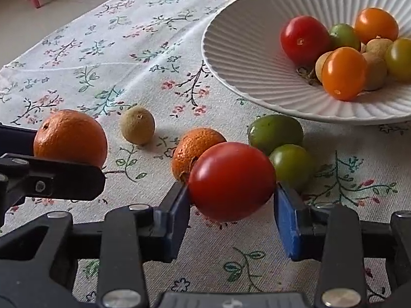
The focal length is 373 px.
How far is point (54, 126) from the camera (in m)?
0.16
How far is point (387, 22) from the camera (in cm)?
26.1
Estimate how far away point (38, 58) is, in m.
0.39
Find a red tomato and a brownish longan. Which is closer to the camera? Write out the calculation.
Red tomato: at (232, 179), depth ≈ 13.5 cm
Brownish longan: at (137, 125), depth ≈ 23.8 cm
Compare the depths: 13.5 < 23.8
Closer: red tomato
